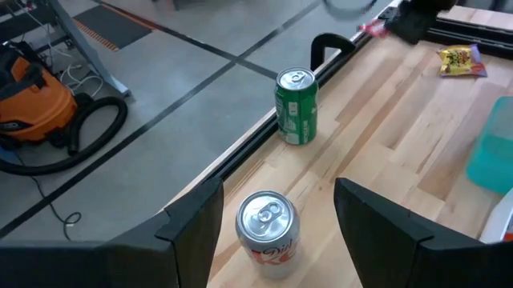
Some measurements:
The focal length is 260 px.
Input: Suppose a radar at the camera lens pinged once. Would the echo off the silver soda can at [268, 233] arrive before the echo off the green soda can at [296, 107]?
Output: Yes.
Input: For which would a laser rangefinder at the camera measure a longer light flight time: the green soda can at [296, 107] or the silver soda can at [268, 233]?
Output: The green soda can.
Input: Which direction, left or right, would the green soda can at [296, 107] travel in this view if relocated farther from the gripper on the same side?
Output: Right.
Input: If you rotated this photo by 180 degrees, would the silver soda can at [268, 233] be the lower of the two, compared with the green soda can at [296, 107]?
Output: No.
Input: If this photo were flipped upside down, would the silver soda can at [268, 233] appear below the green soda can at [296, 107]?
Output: No.
